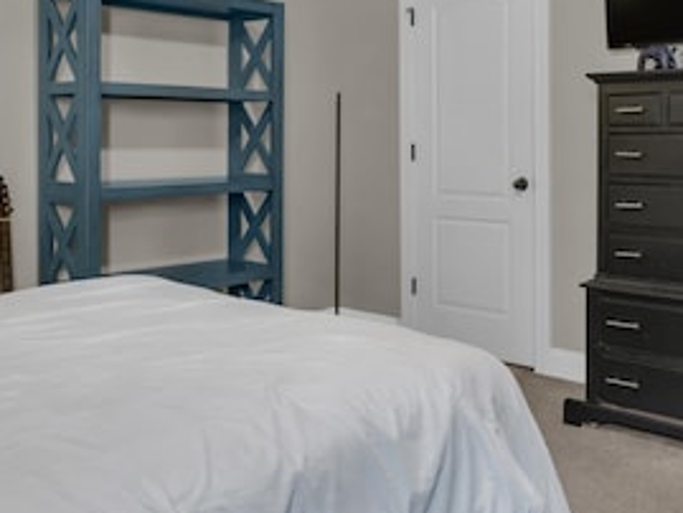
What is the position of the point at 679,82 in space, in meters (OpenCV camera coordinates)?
(1.34, -0.69, 2.99)

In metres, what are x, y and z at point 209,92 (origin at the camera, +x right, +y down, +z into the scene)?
(-0.64, -0.81, 3.86)

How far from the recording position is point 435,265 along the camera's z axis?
4.55 m

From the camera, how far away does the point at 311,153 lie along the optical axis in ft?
15.8

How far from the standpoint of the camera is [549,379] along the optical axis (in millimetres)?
4054

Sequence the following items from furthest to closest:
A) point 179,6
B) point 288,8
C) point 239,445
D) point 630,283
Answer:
point 288,8 > point 179,6 > point 630,283 > point 239,445

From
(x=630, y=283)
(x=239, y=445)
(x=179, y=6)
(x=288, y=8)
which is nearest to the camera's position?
(x=239, y=445)

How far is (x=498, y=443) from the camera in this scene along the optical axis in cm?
178

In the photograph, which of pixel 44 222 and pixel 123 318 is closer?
pixel 123 318

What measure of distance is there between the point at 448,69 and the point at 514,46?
43 centimetres

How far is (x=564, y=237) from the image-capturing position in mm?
3961

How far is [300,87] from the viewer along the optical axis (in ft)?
15.5

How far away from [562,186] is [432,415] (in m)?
2.52

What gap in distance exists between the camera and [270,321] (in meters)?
2.21

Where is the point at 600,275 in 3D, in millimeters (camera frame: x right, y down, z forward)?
(1113, 76, 3354)

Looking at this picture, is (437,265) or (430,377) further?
(437,265)

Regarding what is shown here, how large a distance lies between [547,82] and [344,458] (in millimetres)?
2904

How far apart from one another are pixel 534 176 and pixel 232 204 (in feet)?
5.42

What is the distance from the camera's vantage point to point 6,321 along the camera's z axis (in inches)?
90.5

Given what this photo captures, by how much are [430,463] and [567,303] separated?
2.56 metres

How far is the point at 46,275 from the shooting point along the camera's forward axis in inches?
148

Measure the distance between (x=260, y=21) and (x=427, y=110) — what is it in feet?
3.46

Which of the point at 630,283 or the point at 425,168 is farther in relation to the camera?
the point at 425,168
